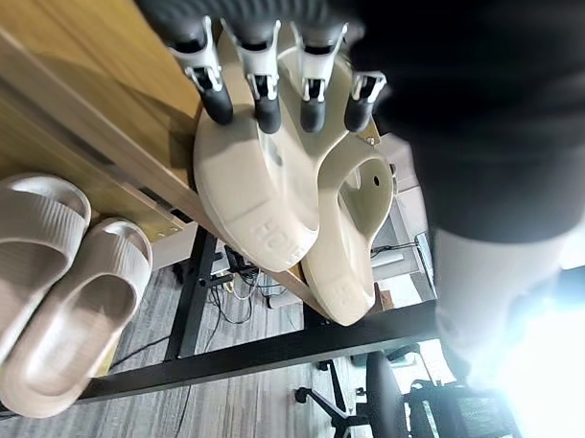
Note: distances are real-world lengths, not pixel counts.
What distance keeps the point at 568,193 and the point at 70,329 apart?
0.42 metres

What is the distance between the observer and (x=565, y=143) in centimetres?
5.2

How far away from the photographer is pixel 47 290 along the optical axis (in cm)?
31.0

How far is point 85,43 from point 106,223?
13.58 inches

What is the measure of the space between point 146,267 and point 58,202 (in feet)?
0.41

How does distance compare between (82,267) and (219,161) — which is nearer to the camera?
(219,161)

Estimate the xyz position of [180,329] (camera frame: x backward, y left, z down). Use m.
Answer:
(-0.322, 0.124, 0.122)

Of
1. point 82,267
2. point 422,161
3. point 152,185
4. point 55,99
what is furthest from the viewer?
point 82,267

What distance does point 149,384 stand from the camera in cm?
30.9

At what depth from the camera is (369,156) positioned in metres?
0.26

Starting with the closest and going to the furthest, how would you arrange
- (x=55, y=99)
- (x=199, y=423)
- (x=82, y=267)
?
(x=55, y=99) < (x=82, y=267) < (x=199, y=423)

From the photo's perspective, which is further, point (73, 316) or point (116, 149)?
point (73, 316)

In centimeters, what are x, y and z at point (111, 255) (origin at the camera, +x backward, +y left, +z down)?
(-34.7, 21.2, 4.3)

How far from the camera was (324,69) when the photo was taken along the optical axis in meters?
0.10

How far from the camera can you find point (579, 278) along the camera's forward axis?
0.19 m

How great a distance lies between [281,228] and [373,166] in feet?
0.65

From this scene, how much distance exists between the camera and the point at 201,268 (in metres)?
0.37

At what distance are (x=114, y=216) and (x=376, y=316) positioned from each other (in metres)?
0.37

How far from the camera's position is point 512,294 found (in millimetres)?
75

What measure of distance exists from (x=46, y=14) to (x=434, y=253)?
134mm

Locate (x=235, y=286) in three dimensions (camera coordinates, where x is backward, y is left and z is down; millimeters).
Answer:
(-1048, 206, 241)

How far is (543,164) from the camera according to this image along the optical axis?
5.4 centimetres

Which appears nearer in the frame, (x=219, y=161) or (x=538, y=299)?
(x=538, y=299)
